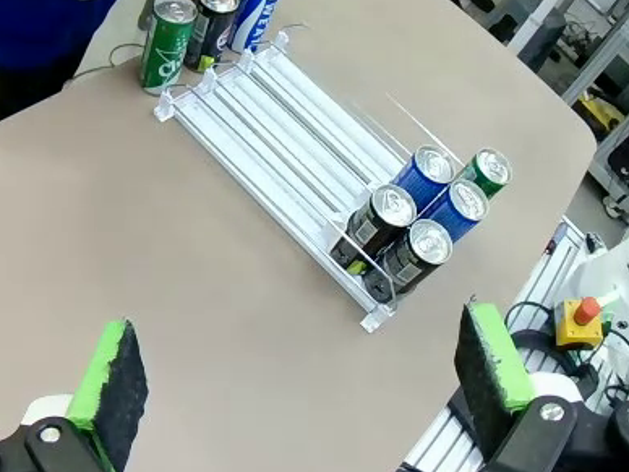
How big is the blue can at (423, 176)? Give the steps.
True span ≈ 6.0 cm
Endpoints: (408, 192), (445, 155)
Span in pixels = √((445 - 408)² + (192 - 155)²) = 52 px
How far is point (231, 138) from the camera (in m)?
0.745
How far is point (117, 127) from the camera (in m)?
0.707
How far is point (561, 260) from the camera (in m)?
1.014
